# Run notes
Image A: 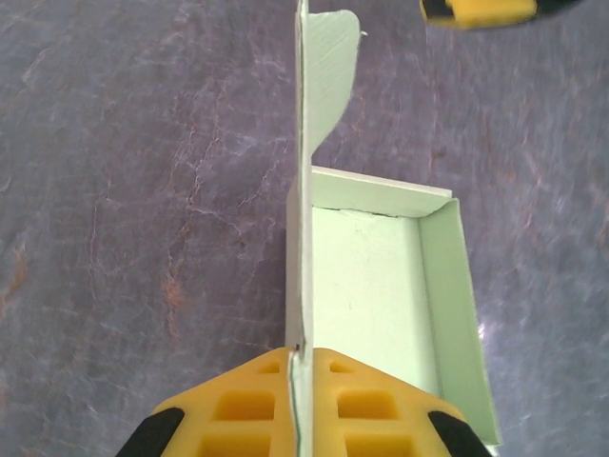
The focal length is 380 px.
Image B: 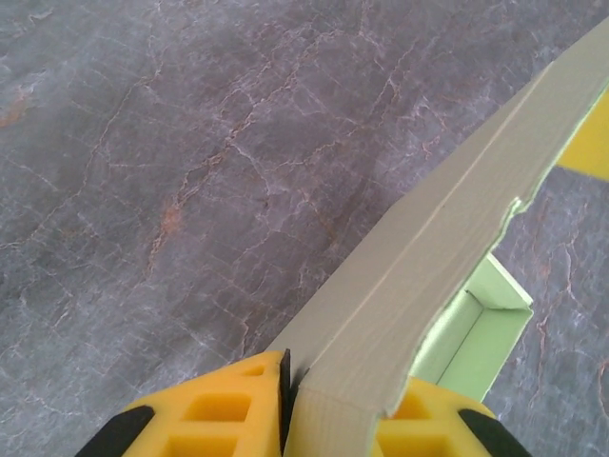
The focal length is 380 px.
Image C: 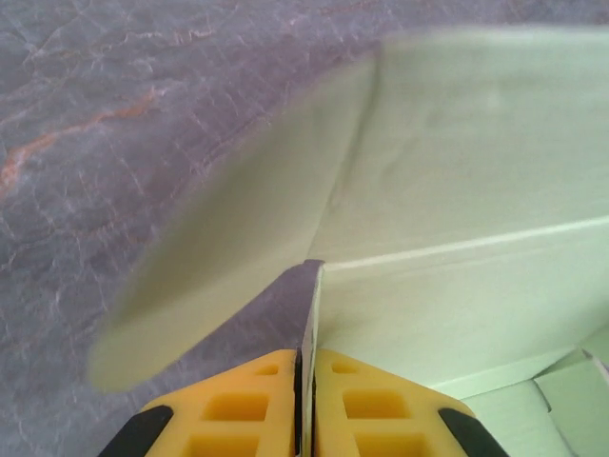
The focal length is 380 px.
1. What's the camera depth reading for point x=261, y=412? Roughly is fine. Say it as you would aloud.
seven centimetres
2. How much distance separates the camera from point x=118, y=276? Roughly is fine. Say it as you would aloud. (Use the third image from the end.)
twenty-five centimetres
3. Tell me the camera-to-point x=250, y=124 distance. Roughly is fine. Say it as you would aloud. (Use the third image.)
twenty-one centimetres
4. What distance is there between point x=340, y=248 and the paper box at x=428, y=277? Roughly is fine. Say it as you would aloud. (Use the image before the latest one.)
eighteen centimetres
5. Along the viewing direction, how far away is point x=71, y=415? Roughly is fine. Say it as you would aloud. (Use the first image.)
twenty-two centimetres
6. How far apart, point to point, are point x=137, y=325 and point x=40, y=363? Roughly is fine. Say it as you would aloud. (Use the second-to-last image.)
five centimetres
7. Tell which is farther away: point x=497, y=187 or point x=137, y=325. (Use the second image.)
point x=137, y=325
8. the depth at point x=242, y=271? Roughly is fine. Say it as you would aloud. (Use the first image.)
twenty-six centimetres
